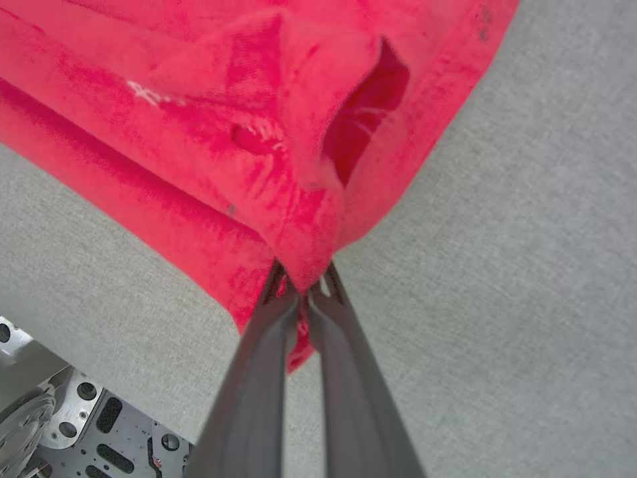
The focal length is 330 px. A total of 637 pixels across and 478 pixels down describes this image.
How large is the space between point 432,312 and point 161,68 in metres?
0.165

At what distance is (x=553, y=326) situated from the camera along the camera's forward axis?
15.7 centimetres

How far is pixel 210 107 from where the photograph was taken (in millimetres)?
137

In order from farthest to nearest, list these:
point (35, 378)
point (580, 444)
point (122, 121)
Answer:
point (35, 378), point (580, 444), point (122, 121)

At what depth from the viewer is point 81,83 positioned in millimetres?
140

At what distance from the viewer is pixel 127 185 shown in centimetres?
15.0

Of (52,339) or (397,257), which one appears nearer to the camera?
(397,257)

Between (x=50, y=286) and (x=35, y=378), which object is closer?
(x=50, y=286)

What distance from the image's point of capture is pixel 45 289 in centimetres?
17.4

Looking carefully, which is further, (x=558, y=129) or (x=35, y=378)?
(x=35, y=378)

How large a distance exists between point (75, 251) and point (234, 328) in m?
0.096

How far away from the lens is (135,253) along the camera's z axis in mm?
161

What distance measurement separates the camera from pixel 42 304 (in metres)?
0.178

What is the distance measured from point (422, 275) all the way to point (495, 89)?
86 mm

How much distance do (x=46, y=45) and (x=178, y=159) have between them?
84 millimetres

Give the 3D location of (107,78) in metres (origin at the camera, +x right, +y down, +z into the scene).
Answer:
(-0.097, -0.074, 0.140)

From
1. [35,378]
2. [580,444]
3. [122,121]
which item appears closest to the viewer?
[122,121]

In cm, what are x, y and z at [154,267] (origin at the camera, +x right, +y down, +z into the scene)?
(-8.5, 1.4, 16.1)

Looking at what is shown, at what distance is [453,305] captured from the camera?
0.156m

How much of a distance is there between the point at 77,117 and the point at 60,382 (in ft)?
1.358

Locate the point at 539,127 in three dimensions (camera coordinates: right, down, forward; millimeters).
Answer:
(95, -49, 143)

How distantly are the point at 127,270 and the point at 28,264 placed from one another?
65 millimetres

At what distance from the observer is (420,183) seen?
0.146 metres
